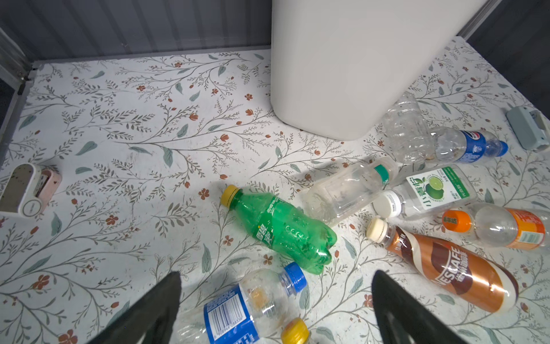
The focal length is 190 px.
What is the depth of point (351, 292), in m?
0.267
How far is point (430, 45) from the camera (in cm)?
20.2
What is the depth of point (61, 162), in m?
0.303
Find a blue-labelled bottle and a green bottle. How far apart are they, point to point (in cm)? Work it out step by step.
Blue-labelled bottle: pixel (238, 310), depth ≈ 19.6 cm
Green bottle: pixel (279, 229), depth ≈ 23.7 cm
Difference across the image ≈ 7.8 cm
Depth difference = 23.7 - 19.6 = 4.1 cm
Straight-line distance = √(difference across the image² + depth difference²) = √(7.8² + 4.1²) = 8.8 cm
